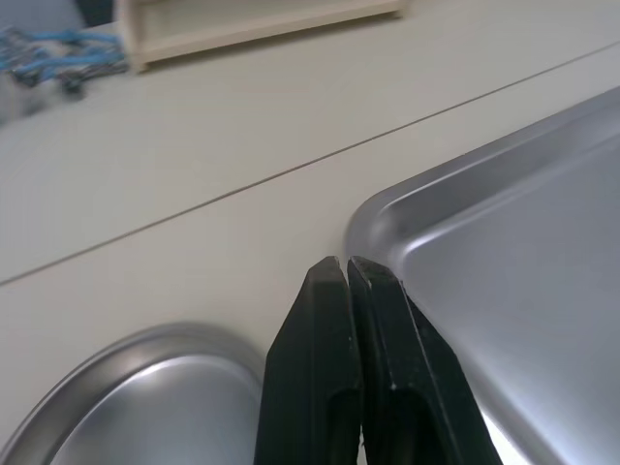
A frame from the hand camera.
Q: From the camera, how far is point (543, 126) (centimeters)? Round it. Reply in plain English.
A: Point (543, 126) sits about 25 centimeters away.
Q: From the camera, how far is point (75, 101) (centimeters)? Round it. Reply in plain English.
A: Point (75, 101) sits about 39 centimeters away.
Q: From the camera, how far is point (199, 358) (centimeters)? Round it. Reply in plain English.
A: Point (199, 358) sits about 17 centimeters away.
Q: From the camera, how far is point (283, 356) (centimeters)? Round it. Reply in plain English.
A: Point (283, 356) sits about 6 centimeters away.
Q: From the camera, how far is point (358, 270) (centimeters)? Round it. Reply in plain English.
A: Point (358, 270) sits about 8 centimeters away.
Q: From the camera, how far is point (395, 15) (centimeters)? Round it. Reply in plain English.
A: Point (395, 15) sits about 43 centimeters away.
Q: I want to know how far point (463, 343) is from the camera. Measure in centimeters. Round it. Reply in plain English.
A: About 18 centimeters from the camera.
